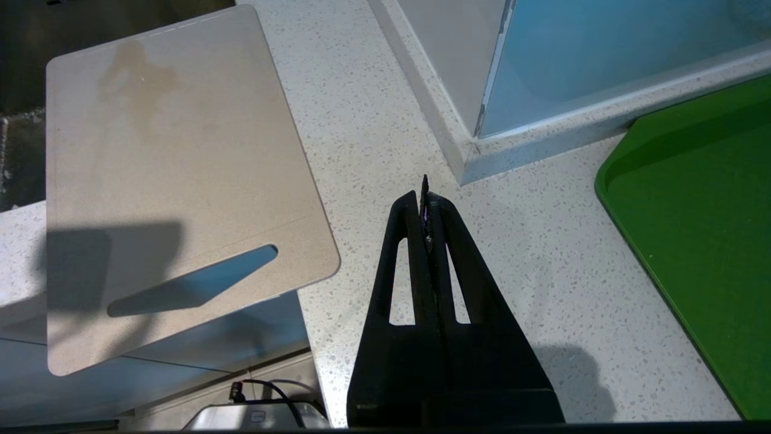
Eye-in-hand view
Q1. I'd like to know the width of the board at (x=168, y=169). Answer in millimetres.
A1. 248 millimetres

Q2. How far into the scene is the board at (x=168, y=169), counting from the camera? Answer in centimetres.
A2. 37.9 centimetres

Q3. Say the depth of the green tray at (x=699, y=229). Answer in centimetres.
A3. 34.1 centimetres

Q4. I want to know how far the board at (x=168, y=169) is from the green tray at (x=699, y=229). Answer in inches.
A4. 19.6 inches

